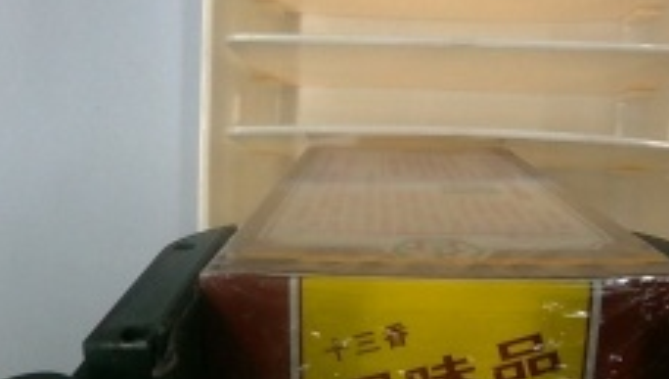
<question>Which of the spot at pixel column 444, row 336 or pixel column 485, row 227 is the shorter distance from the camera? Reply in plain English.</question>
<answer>The spot at pixel column 444, row 336 is closer to the camera.</answer>
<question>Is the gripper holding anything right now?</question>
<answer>Yes, it appears to be holding a box between its dark fingers.</answer>
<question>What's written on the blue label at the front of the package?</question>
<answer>The label is yellow, with Chinese characters.</answer>
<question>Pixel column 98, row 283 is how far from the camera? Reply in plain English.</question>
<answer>Approximately 24.5 centimeters.</answer>
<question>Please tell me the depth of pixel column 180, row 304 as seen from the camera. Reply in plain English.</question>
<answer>Roughly 7.0 centimeters.</answer>
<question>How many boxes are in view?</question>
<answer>Just one.</answer>
